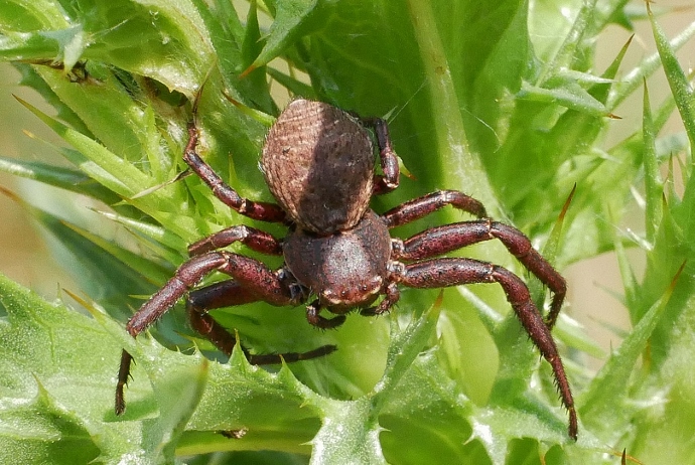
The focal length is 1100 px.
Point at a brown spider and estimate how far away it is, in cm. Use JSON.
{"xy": [341, 241], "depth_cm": 4.1}
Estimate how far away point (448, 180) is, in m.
0.04
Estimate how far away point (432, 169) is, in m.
0.04
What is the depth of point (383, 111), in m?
0.04
